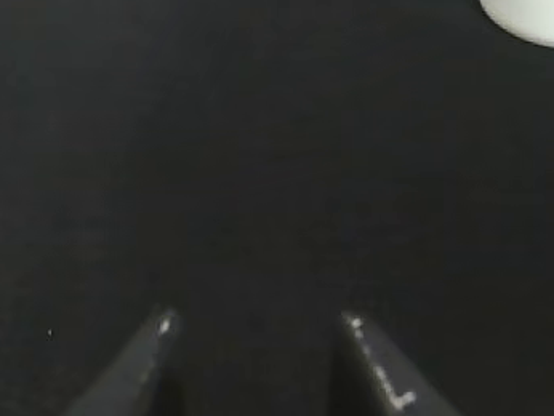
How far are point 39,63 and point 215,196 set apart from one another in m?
0.134

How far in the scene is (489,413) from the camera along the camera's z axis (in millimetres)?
301

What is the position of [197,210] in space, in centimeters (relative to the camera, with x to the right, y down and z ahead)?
(-3.6, 0.1, 35.5)

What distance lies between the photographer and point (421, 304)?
12.94 inches

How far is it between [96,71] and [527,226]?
0.749 ft

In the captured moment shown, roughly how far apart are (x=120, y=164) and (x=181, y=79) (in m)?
0.066

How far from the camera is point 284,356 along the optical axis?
31.2 cm

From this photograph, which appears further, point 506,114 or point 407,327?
point 506,114

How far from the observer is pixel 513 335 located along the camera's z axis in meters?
0.322

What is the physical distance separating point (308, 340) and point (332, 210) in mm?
67

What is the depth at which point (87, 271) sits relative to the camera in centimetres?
33.2

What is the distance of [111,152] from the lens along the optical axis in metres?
0.375

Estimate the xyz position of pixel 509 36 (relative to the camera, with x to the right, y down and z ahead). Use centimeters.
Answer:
(13.0, -9.7, 44.4)

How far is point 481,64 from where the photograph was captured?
0.428 m

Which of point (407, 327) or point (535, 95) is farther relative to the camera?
point (535, 95)

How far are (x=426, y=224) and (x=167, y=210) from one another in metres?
0.116

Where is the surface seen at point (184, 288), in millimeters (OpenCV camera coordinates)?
(-38, 34, 329)

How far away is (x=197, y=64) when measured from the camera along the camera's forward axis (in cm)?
41.8

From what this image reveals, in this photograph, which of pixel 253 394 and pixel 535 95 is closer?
pixel 253 394

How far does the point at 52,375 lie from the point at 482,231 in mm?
192

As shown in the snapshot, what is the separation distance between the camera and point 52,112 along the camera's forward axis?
0.391 metres
